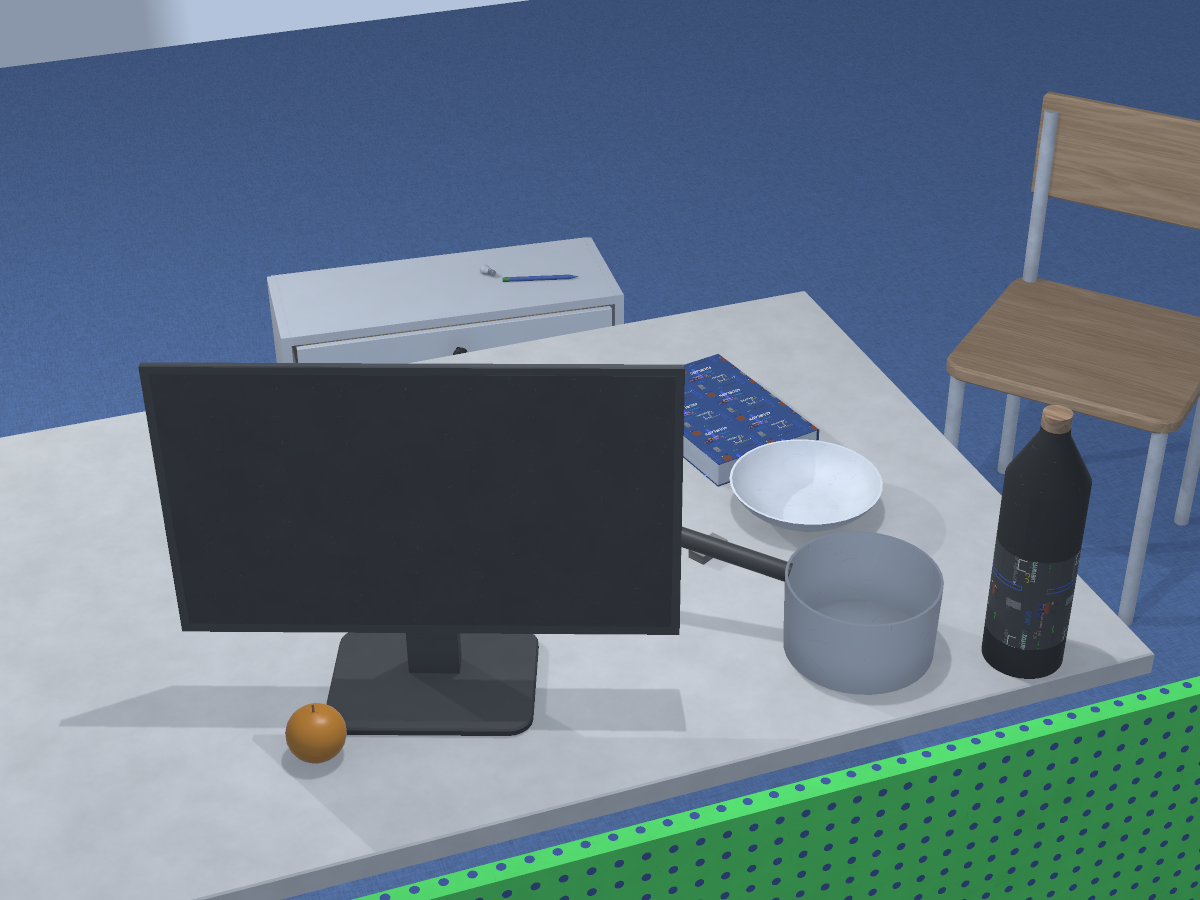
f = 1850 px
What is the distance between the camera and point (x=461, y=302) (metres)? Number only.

3.44

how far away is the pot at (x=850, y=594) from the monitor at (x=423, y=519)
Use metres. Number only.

0.53

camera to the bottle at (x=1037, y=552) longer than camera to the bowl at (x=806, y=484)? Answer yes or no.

no

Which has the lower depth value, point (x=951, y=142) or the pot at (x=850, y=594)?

pot at (x=850, y=594)

